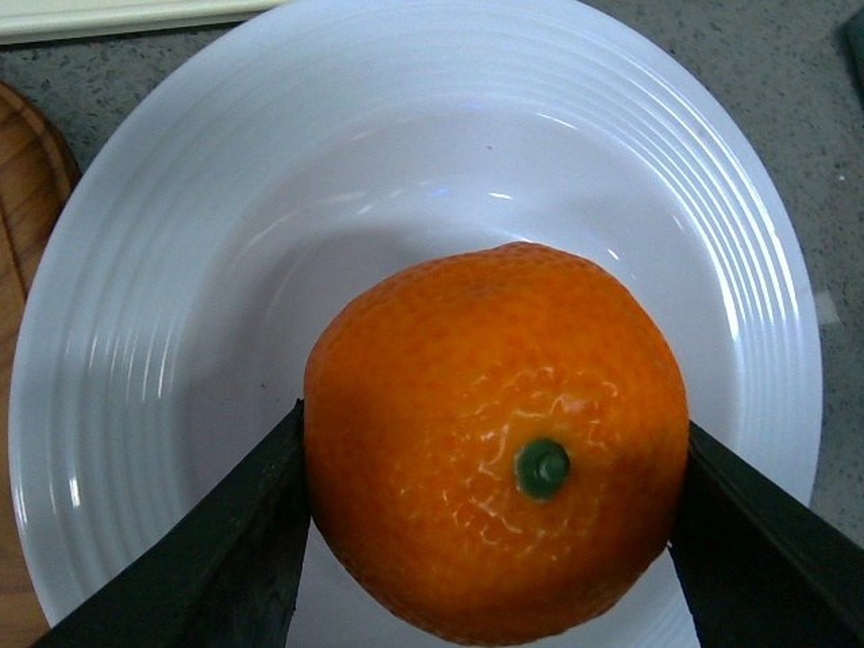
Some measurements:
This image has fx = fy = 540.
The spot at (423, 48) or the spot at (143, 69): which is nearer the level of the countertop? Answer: the spot at (143, 69)
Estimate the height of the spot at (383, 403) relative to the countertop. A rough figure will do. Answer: 8 cm
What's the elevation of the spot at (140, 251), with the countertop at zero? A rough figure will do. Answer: 3 cm
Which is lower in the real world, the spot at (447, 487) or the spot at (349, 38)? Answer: the spot at (349, 38)
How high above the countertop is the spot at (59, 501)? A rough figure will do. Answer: 3 cm
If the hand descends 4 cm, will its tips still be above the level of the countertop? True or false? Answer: true
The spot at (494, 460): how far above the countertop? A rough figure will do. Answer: 9 cm
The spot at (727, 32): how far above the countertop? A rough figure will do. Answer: 0 cm
